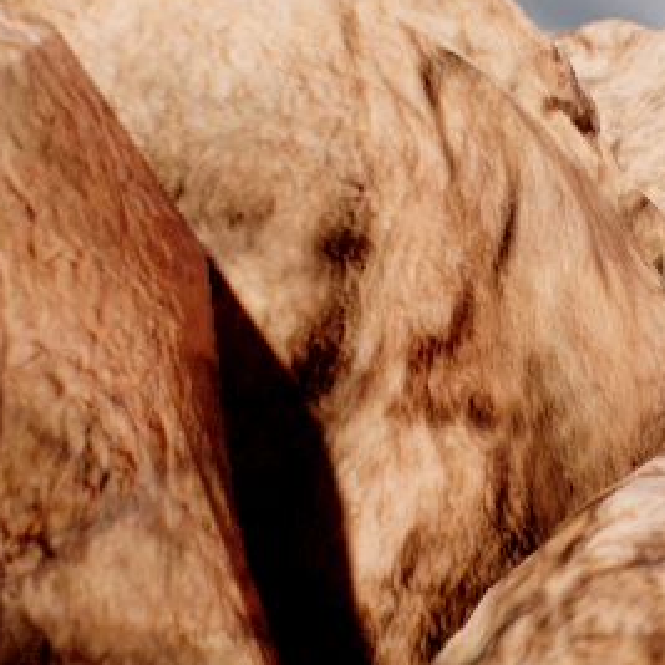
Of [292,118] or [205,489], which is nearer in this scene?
[205,489]

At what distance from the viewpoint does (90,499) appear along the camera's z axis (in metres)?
3.36

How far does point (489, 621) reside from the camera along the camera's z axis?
5.15 metres

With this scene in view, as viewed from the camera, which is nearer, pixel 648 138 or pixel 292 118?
pixel 292 118

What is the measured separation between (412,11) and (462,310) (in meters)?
3.63

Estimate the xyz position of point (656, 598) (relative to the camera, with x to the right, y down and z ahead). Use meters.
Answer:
(1.66, 1.36, 3.97)

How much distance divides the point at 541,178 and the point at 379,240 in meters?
1.98

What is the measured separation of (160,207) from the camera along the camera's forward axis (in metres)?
3.83

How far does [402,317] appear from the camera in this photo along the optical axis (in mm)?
5341

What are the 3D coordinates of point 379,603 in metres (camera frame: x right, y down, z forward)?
(0.34, 1.65, 5.19)

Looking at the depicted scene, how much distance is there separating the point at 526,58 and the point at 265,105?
15.4 ft

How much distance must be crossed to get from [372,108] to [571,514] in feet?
11.3

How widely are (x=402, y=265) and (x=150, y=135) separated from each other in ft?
5.79

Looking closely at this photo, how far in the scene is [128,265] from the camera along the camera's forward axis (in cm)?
349

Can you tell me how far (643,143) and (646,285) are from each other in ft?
112

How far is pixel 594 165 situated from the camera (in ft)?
28.4

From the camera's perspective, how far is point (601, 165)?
885 cm

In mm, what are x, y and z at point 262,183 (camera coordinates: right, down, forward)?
(-403, -961, 5192)

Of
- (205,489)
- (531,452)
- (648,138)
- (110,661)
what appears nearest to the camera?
(110,661)

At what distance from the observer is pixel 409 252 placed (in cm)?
557

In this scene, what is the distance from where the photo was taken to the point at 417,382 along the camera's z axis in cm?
529

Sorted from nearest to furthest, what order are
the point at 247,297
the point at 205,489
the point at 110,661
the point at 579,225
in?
the point at 110,661 → the point at 205,489 → the point at 247,297 → the point at 579,225

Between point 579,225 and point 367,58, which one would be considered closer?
point 367,58
